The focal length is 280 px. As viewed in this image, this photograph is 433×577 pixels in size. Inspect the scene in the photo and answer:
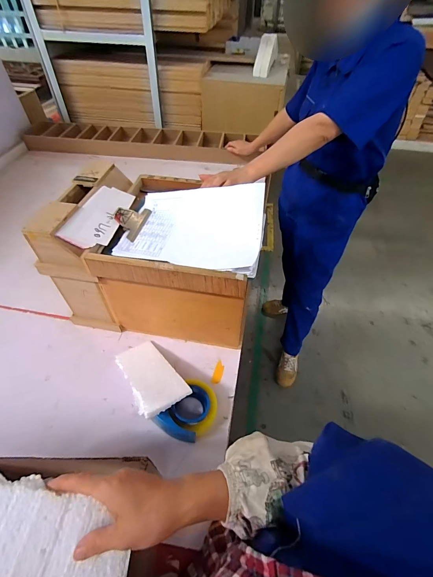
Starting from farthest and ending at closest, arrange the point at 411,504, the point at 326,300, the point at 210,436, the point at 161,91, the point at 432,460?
the point at 326,300 → the point at 161,91 → the point at 432,460 → the point at 210,436 → the point at 411,504

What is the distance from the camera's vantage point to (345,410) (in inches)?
55.97

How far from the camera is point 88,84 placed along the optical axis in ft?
5.410

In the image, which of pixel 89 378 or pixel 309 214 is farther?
pixel 309 214

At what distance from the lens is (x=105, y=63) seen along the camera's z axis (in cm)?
161.1

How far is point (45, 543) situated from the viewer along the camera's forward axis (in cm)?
28.1

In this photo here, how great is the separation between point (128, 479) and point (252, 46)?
2.211 metres

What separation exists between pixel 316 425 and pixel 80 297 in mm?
1244

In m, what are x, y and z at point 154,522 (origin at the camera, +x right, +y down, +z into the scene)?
(-0.060, 0.225, 0.273)

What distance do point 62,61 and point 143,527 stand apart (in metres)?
2.084

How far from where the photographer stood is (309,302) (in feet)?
4.308

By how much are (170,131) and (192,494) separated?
64.38 inches

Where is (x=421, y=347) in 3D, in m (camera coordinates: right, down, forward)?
(1.227, 0.353, 1.702)

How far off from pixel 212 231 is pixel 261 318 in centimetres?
120.6

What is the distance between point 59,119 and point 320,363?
84.97 inches

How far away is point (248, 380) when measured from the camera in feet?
4.736

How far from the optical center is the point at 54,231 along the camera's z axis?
0.561 metres

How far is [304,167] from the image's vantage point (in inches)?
39.70

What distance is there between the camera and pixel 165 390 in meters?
0.577

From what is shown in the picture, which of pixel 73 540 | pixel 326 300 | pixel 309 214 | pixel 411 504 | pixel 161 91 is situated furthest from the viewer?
pixel 326 300

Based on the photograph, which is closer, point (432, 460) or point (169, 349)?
point (169, 349)

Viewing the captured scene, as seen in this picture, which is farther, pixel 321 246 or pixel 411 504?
pixel 321 246

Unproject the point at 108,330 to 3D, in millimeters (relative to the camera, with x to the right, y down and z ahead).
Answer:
(-295, 113, 773)
